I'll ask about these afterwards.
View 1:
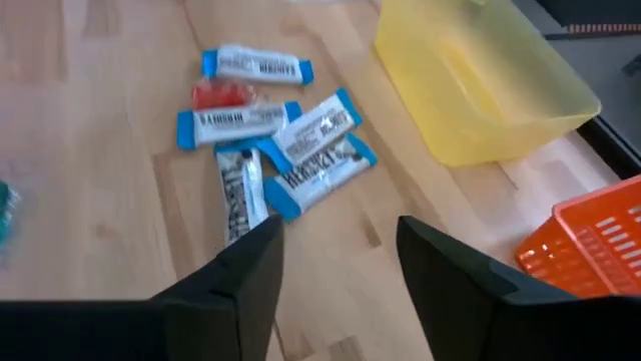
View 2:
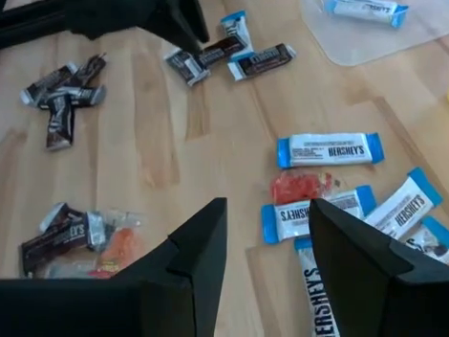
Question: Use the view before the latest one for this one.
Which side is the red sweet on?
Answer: left

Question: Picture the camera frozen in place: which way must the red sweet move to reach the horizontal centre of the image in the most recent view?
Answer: left

